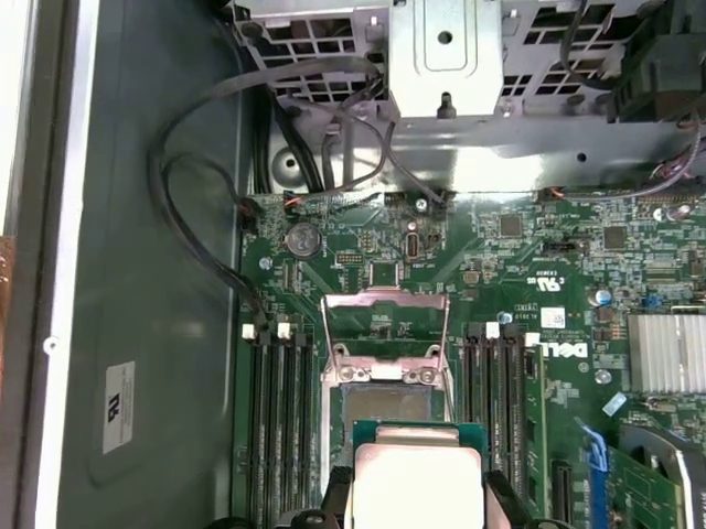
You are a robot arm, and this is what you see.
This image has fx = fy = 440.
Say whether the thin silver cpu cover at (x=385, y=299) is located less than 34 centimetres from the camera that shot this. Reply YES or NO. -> YES
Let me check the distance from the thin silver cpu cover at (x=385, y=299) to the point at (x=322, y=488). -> 11.3 centimetres
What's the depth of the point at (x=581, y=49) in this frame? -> 22.2 centimetres
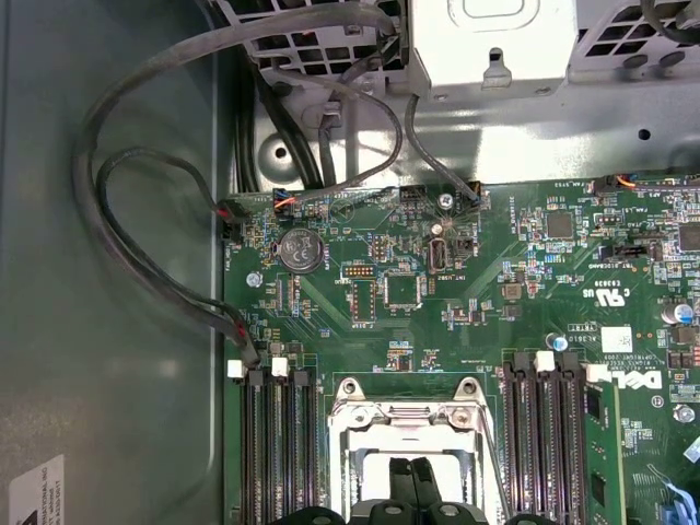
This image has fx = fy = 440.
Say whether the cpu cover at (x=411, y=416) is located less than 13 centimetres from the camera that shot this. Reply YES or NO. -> NO
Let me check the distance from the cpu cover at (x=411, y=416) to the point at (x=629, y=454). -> 9.7 centimetres
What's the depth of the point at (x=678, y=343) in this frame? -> 19.1 centimetres
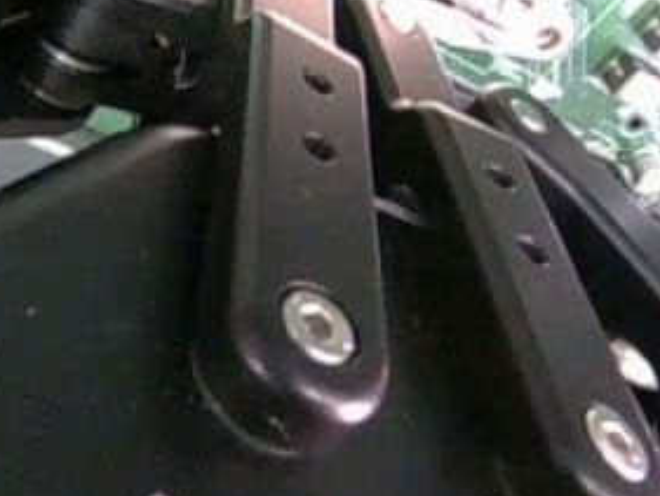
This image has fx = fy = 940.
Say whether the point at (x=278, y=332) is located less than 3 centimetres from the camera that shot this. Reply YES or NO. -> NO
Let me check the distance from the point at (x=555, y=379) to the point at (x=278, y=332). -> 2.4 centimetres
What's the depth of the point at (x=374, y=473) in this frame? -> 6.6 centimetres
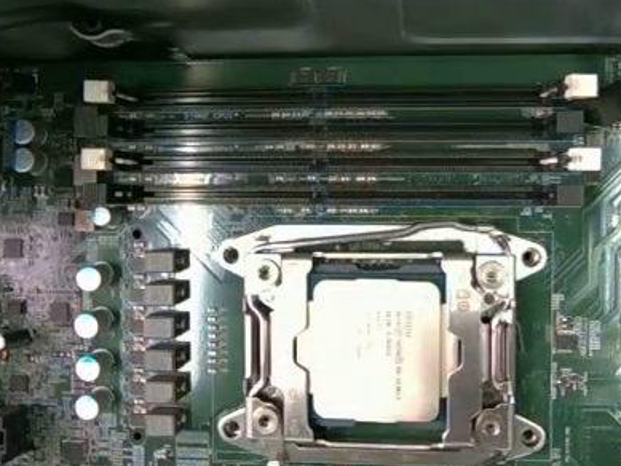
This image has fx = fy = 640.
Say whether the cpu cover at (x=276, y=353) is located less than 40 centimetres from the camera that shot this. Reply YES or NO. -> YES
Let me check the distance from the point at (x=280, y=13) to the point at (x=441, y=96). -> 5.6 centimetres
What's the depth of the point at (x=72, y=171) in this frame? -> 21.5 centimetres
